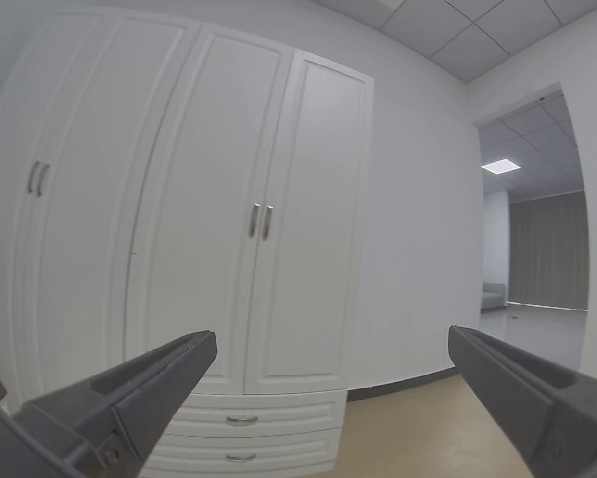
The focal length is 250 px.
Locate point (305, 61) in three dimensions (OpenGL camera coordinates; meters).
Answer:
(0.014, 0.729, -0.885)

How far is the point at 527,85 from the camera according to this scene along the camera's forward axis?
138.0 cm

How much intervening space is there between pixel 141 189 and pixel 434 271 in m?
1.88

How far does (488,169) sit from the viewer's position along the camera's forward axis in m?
3.93

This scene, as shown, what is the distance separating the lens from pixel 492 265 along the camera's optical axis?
513.6 cm

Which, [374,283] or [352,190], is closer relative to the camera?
[352,190]

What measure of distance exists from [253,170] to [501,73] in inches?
103.75

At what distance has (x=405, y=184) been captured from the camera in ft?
5.47

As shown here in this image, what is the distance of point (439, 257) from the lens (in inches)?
69.39

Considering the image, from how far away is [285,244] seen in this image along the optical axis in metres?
0.86

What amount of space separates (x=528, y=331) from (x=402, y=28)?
4.58 m

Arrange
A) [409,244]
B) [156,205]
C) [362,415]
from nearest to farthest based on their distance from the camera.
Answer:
1. [156,205]
2. [362,415]
3. [409,244]

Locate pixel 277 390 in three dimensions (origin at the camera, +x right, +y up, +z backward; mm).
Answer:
(-83, -542, -841)

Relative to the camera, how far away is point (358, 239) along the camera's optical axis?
37.13 inches

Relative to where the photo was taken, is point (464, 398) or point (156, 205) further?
point (464, 398)

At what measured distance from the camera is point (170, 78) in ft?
2.41

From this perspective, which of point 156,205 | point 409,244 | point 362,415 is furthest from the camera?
point 409,244

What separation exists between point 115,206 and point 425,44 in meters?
2.65

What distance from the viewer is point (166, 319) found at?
744 millimetres

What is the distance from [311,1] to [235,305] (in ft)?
7.34

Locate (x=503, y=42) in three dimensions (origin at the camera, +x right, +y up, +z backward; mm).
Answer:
(1825, 1736, -1367)

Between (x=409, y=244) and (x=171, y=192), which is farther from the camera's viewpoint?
(x=409, y=244)

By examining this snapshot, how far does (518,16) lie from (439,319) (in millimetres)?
2616
